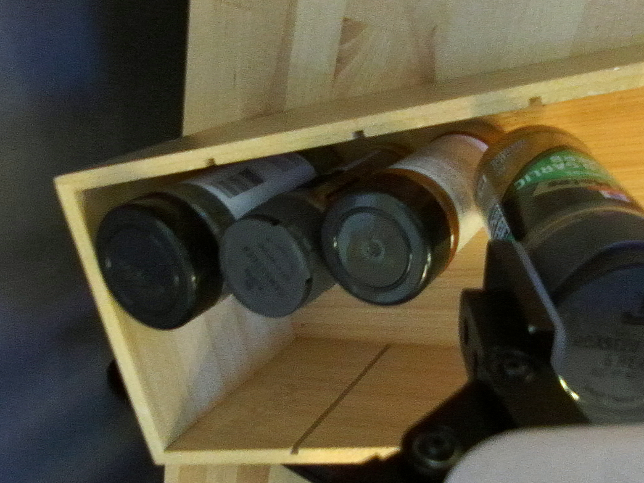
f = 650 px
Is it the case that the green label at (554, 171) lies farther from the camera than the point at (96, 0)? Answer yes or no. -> no
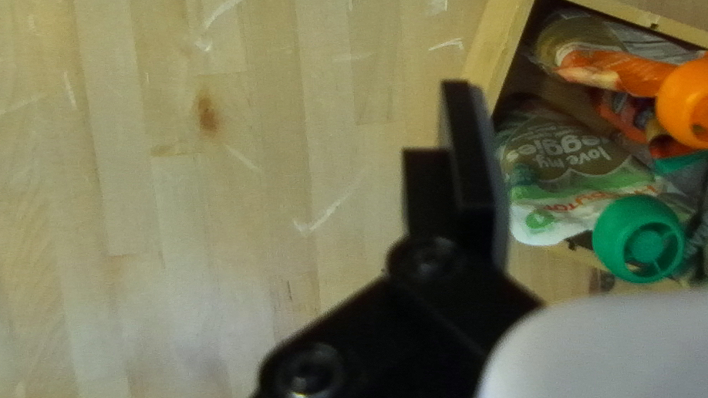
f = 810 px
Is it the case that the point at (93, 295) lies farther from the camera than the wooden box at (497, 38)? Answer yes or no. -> yes
